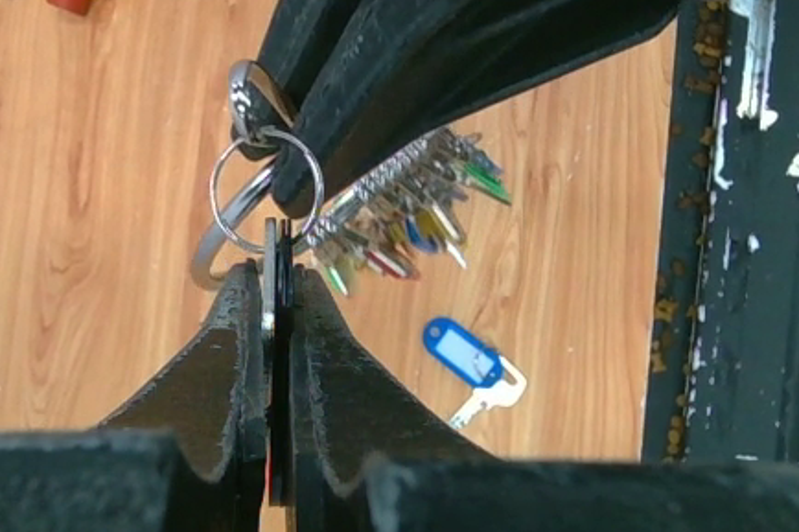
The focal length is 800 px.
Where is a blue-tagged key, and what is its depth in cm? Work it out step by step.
Position in the image: (464, 354)
Edge pixels: (426, 324), (497, 380)
Size in the image = √((497 - 426)² + (380 - 324)²) = 90 px
Real size ≈ 4.8 cm
Depth = focal length × real size / size in the image = 800 × 4.8 / 90 = 42.7 cm
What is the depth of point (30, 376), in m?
0.543
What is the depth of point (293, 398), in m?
0.088
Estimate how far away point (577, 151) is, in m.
0.429
